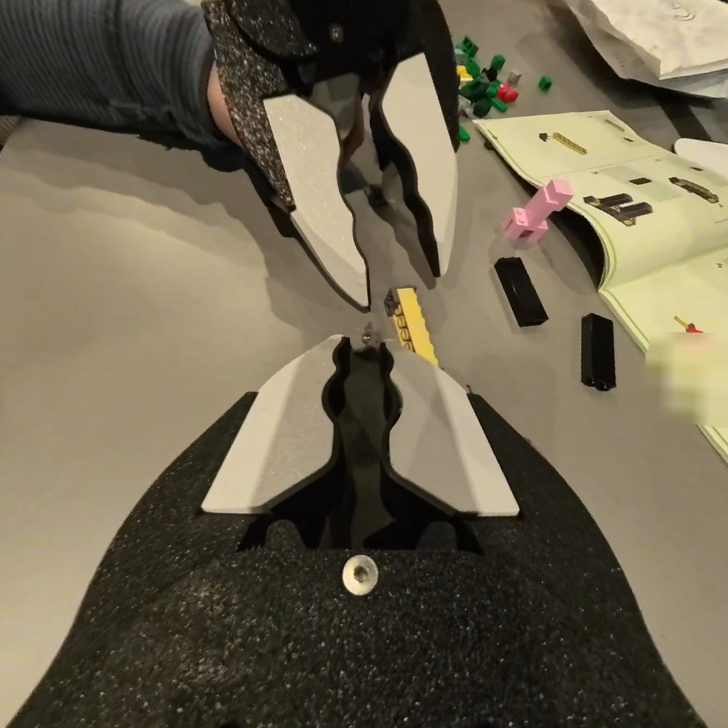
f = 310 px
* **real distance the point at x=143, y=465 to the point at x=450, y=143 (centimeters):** 19.8
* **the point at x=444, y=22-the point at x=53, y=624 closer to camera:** point at x=53, y=624
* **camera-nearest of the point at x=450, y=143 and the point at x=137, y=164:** point at x=450, y=143
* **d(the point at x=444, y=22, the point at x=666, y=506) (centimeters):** 26.0
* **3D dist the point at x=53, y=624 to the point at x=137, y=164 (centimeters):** 23.1
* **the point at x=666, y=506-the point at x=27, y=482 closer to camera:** point at x=27, y=482
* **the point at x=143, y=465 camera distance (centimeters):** 13.0
